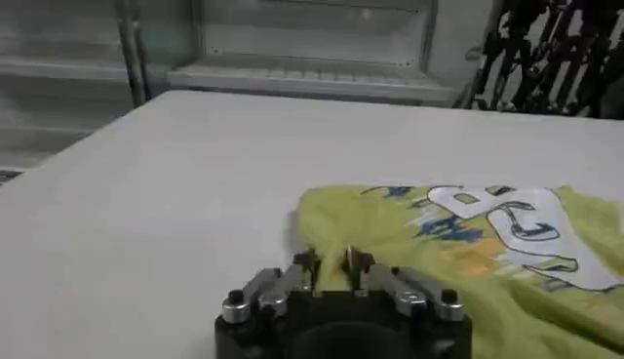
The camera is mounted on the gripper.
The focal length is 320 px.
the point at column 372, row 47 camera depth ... 129.1 cm
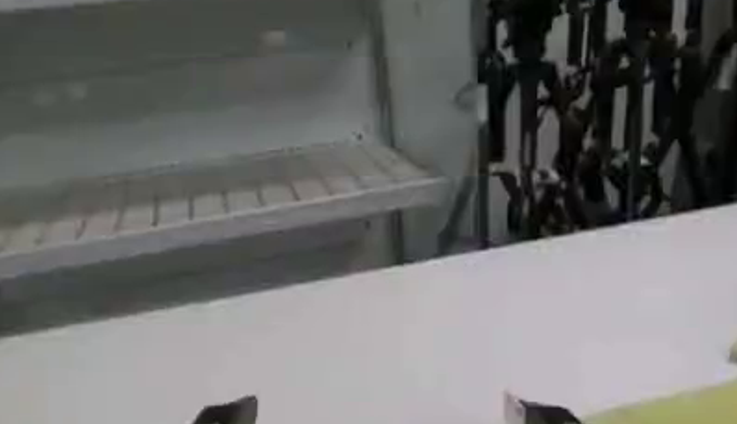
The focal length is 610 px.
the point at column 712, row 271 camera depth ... 50.9 cm
